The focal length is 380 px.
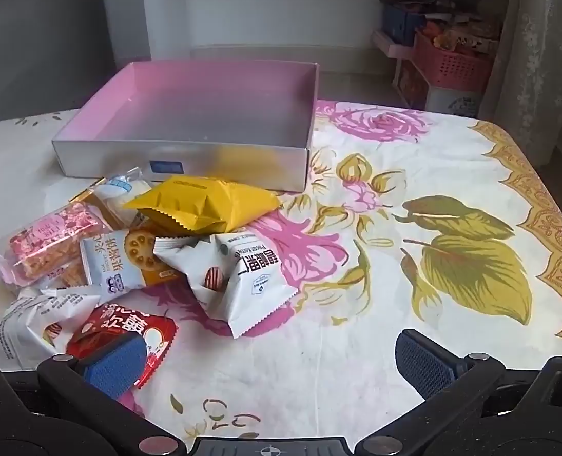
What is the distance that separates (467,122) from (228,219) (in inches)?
15.17

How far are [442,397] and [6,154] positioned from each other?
0.506m

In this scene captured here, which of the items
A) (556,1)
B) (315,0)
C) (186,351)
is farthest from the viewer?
(315,0)

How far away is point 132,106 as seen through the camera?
1.461ft

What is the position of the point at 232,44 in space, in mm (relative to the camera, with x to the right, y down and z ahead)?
(-158, -618, 1178)

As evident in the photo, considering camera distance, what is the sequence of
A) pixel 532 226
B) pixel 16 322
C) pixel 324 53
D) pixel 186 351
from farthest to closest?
pixel 324 53 > pixel 532 226 > pixel 186 351 > pixel 16 322

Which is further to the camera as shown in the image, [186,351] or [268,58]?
[268,58]

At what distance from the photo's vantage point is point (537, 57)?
633 millimetres

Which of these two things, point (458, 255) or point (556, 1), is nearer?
point (458, 255)

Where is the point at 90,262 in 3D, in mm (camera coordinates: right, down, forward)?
(-132, 23, 241)

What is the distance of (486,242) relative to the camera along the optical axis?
304 millimetres

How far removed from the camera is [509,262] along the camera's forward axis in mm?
289

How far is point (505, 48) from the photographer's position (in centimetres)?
68.8

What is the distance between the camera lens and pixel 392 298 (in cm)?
26.3

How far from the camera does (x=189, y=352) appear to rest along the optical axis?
0.229 m

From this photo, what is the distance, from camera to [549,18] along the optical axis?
578 millimetres

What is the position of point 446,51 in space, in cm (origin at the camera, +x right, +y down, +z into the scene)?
(40.2, -42.9, 79.7)

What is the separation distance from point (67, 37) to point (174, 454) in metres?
1.034

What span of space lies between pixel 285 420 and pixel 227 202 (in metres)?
0.134

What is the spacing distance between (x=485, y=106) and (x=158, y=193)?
2.881 feet

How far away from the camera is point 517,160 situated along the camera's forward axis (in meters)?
0.396

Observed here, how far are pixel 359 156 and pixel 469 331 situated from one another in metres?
0.208

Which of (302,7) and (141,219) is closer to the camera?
(141,219)
